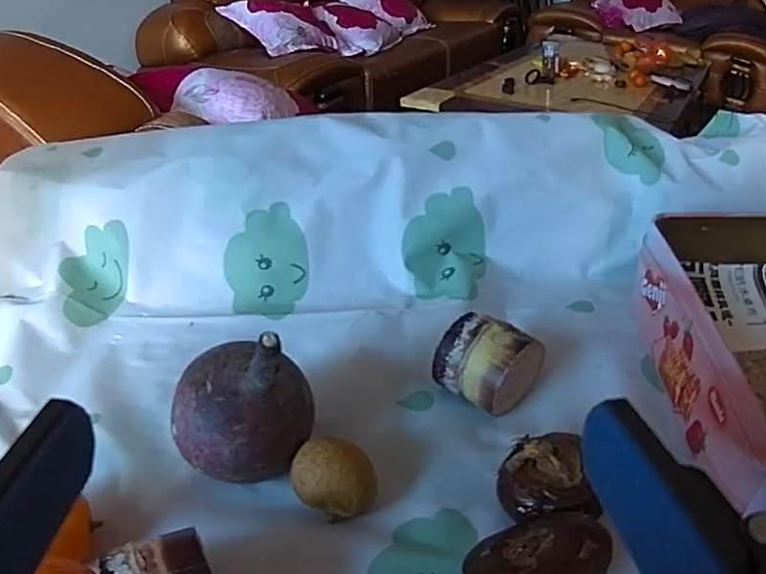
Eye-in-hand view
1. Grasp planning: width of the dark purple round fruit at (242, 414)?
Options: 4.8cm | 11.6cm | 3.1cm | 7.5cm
4.8cm
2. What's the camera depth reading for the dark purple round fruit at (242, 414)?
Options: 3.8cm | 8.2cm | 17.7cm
17.7cm
